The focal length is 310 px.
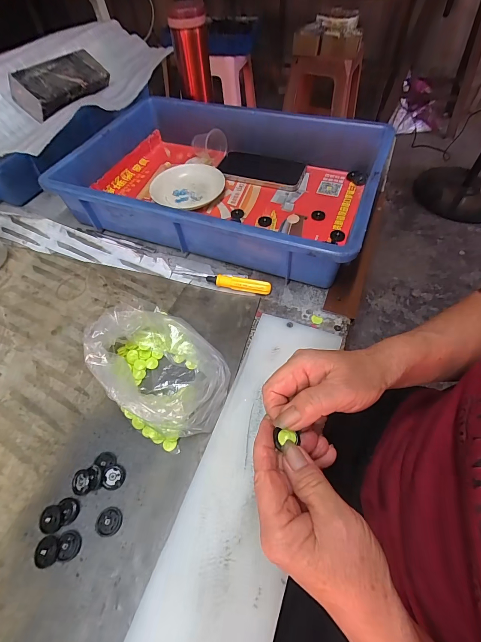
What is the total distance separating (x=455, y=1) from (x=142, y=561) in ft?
6.489

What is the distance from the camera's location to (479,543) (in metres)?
0.185

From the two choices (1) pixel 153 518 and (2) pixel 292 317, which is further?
(2) pixel 292 317

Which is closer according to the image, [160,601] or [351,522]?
[351,522]

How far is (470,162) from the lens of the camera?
1.356 metres

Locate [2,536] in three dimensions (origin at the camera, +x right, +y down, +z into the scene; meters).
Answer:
(-0.196, 0.177, 0.251)

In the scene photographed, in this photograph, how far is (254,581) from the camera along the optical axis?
22.2 cm

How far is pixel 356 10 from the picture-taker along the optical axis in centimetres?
107.6

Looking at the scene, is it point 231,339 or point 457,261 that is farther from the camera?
point 457,261

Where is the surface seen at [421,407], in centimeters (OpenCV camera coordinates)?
(19.4, 9.2, 32.6)

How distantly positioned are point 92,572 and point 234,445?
0.142 metres

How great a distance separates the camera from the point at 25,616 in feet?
0.730

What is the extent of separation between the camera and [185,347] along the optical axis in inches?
13.05

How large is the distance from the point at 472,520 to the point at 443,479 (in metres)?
0.065

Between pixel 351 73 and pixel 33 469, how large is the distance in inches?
65.04

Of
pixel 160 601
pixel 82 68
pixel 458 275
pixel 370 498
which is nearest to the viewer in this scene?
pixel 160 601

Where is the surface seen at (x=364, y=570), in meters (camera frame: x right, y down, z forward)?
(0.068, 0.136, 0.166)

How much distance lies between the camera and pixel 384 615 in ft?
0.537

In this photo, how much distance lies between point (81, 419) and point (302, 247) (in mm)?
283

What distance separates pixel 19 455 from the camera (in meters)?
0.287

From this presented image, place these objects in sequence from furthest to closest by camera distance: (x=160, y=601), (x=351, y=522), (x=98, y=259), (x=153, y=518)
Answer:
(x=98, y=259), (x=153, y=518), (x=160, y=601), (x=351, y=522)

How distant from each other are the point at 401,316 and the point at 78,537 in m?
1.109

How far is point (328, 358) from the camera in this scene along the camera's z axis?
0.761ft
